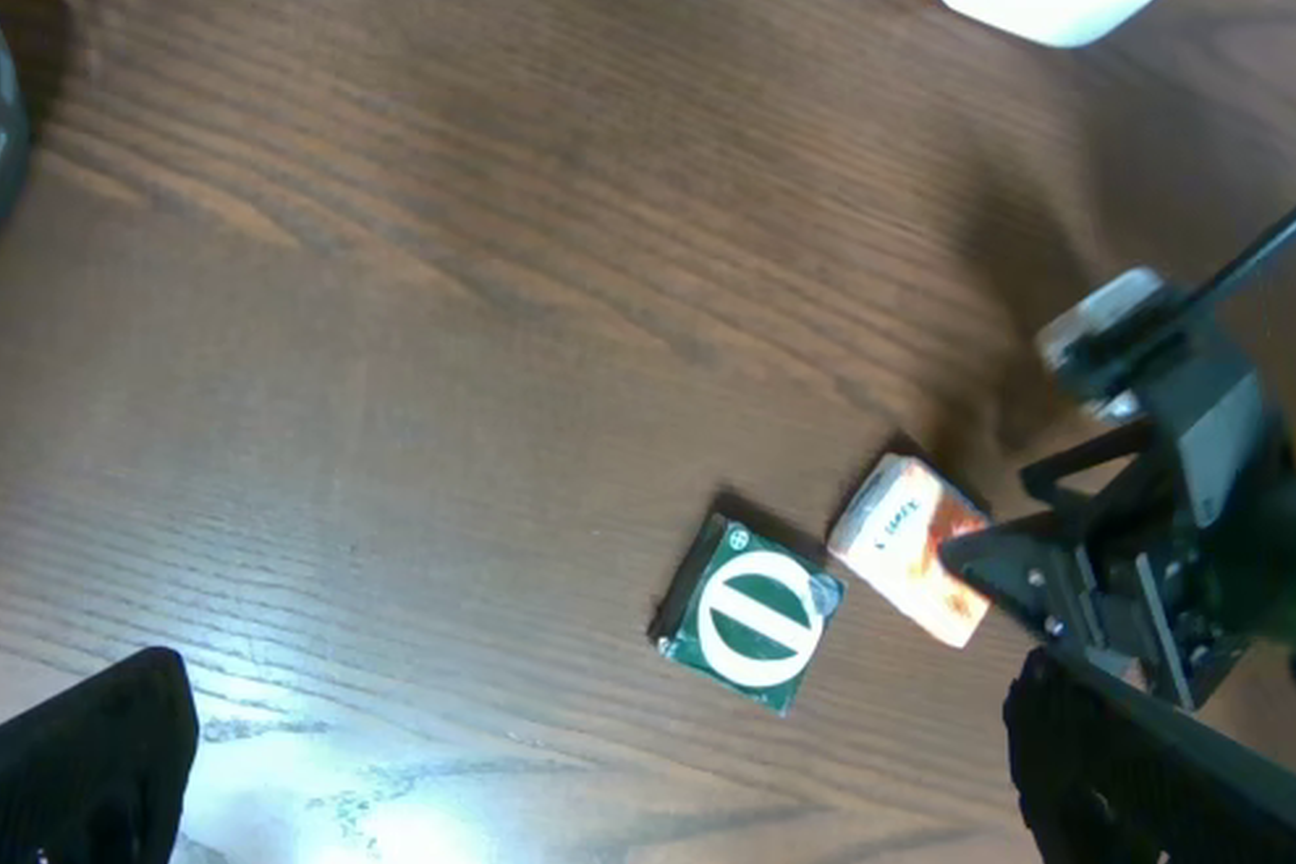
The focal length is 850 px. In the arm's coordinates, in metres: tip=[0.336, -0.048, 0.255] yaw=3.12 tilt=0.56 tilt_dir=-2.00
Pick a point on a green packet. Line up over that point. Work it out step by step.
Green packet: at (752, 600)
Spot straight below the gripper: (434, 512)
Error right in the image ≈ 0.130 m
Error up in the image ≈ -0.035 m
Image right, in the arm's axes = (cos(yaw), sin(yaw)) = (cos(3.12), sin(3.12)) = (-1.000, 0.022)
Image up, in the arm's axes = (-sin(yaw), cos(yaw)) = (-0.022, -1.000)
Move = error right × image right + error up × image up = 0.130 × (-1.000, 0.022) + (-0.035) × (-0.022, -1.000) = (-0.129, 0.038) m
Target = tip + move = (0.336, -0.048) + (-0.129, 0.038) = (0.207, -0.010) m
Distance to move = √((-0.129)² + 0.038²) = 0.134 m
Lined up to begin with (within 0.02 m)? 0.134 ≥ 0.02, so no
